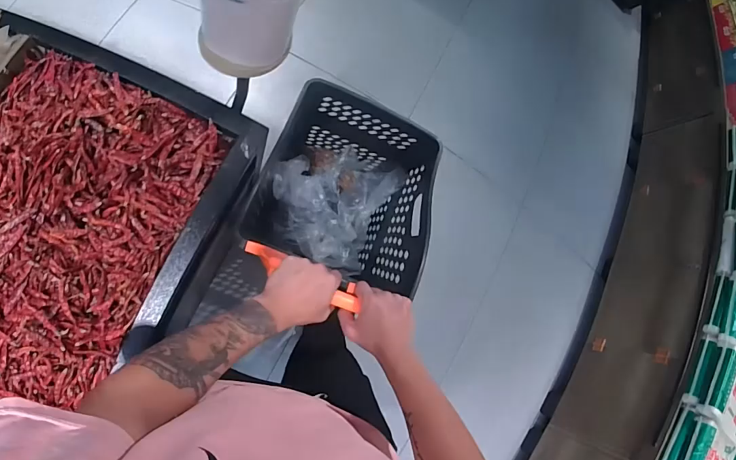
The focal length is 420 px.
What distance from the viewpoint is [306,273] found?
21.44 inches

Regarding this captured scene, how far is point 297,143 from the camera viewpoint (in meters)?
1.26

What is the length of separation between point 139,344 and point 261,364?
3.160ft

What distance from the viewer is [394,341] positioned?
21.69 inches

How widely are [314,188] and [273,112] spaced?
1.689 ft

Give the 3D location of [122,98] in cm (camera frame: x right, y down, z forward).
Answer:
(-32.7, -19.3, 48.2)

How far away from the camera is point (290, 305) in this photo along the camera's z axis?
51.6 centimetres

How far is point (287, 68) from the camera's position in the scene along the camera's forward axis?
4.872ft

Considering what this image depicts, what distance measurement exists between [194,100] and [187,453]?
448 mm

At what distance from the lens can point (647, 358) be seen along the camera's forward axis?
1347 mm

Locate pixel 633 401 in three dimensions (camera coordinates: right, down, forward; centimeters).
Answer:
(108.2, 61.5, 129.8)

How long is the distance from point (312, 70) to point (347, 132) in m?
0.48

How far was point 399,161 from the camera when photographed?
1.20 metres

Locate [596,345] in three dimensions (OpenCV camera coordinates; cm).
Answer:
(105.3, 47.4, 163.1)

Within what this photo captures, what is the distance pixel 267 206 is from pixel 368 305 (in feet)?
2.36

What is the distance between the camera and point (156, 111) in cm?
50.6

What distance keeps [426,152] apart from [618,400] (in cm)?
129.0

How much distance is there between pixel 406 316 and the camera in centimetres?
57.3
